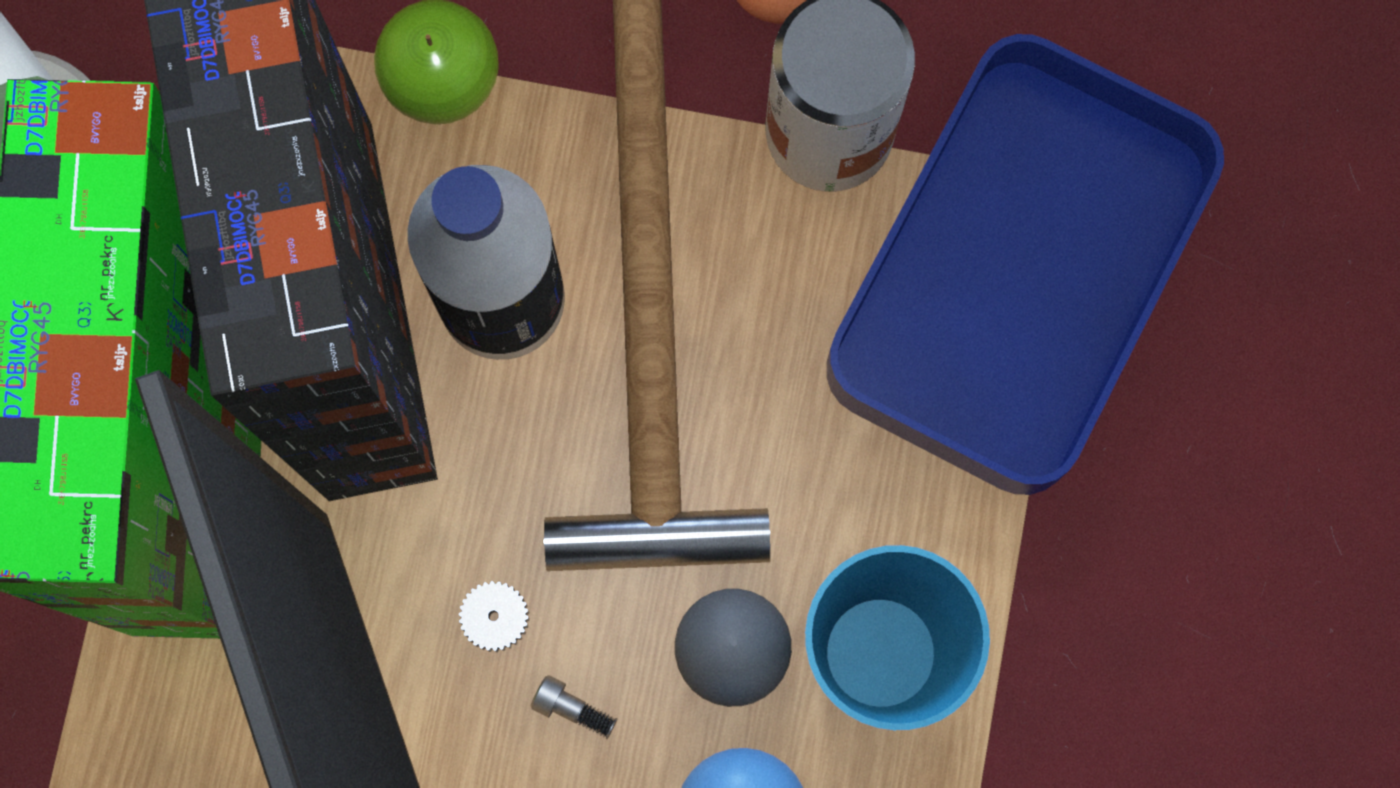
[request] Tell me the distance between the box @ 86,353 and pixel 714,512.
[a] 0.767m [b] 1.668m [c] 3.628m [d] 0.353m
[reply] [d] 0.353m
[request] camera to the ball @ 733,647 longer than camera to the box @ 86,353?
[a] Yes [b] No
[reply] [a] Yes
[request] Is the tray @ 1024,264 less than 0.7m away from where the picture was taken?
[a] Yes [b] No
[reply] [b] No
